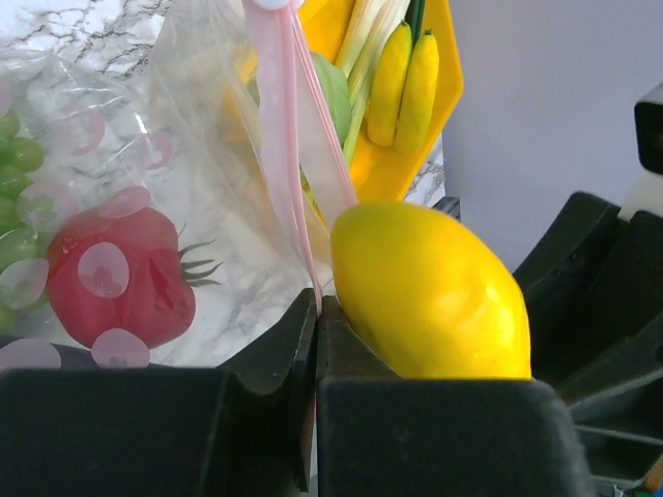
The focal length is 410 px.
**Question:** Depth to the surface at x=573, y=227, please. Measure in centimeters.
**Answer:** 19.0

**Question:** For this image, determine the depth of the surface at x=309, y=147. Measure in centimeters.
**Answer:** 14.1

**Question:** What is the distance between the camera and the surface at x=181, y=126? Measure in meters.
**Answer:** 0.320

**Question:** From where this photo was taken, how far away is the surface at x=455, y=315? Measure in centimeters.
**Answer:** 10.9

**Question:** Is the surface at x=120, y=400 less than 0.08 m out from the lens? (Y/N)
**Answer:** Y

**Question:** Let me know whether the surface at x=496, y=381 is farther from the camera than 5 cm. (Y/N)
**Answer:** N

